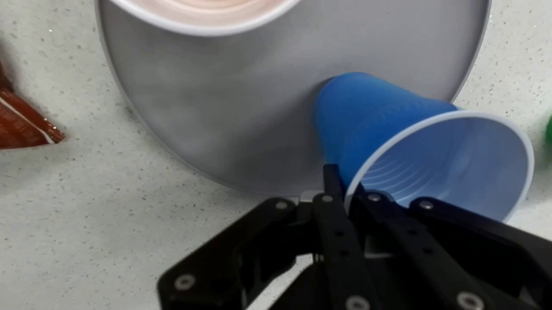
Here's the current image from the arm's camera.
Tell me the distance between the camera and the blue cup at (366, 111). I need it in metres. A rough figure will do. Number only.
0.16
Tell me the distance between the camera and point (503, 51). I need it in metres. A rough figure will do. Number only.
0.26
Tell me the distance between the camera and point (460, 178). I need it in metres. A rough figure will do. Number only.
0.18
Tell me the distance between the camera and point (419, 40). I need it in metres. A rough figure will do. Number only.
0.24
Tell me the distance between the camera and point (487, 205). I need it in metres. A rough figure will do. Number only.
0.17
